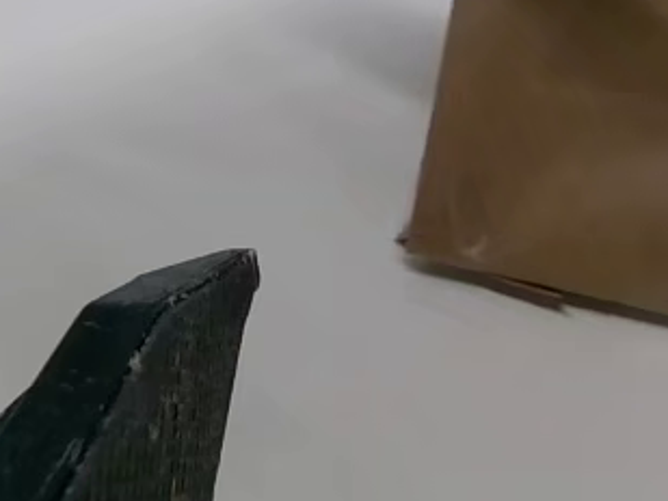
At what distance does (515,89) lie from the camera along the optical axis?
0.840 feet

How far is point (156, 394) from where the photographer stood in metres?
0.08

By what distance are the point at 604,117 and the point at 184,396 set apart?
0.20m

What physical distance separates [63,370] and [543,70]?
0.21 meters

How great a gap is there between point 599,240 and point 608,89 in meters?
0.05

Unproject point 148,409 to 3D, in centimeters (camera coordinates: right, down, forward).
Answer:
(-1.5, 1.3, 7.4)

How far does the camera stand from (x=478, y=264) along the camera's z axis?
278 millimetres

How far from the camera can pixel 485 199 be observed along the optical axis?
270mm

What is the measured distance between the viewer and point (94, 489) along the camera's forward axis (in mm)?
66

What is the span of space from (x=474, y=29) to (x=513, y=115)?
2.9cm

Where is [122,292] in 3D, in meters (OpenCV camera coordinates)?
(-0.020, 0.004, 0.086)

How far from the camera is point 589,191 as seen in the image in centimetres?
25.8

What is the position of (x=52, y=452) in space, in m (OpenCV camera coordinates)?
(-0.020, 0.015, 0.066)

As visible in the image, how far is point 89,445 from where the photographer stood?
6.6cm

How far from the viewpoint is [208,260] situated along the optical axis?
10.1cm

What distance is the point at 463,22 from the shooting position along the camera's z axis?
25.6 cm
